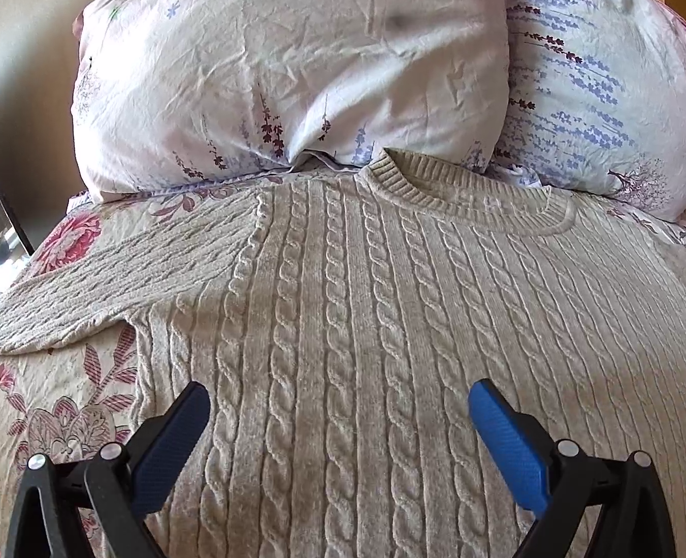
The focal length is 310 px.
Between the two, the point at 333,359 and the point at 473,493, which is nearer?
the point at 473,493

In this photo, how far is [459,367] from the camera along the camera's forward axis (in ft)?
0.461

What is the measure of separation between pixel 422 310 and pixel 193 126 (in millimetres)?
254

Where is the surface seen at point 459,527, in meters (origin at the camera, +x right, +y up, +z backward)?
(0.047, -0.097, -0.088)

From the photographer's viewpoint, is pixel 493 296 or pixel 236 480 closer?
pixel 236 480

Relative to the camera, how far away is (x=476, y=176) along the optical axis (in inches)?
11.03

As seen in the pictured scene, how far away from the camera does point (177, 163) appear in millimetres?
271

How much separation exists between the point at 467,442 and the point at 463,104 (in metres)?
0.261

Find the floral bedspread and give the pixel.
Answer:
[38, 398]

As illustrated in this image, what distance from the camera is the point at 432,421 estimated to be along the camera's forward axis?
0.122 metres

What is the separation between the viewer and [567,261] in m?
0.201

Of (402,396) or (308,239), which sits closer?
(402,396)

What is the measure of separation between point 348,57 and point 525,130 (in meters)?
0.200

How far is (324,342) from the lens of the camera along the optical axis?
0.502ft

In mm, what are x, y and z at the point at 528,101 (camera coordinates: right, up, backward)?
(196, 192, -249)

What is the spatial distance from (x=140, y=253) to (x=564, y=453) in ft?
0.979

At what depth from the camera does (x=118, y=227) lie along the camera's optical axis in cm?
27.0

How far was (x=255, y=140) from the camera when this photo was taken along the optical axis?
0.263 m
